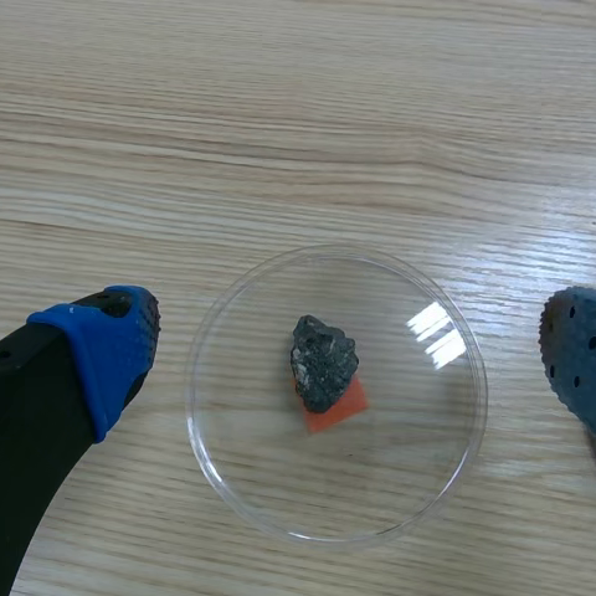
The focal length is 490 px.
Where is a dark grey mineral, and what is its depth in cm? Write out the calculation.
Position in the image: (324, 361)
Opposite edges: (301, 397), (335, 328)
Size in pixels = sqrt((335 - 301)^2 + (397 - 328)^2) = 77 px
Physical size: about 2.5 cm
Distance = focal length * physical size / size in pixels = 490 * 2.5 / 77 = 15.9 cm
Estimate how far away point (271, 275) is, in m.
0.17
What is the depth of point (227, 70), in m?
0.20
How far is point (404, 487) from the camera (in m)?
0.15
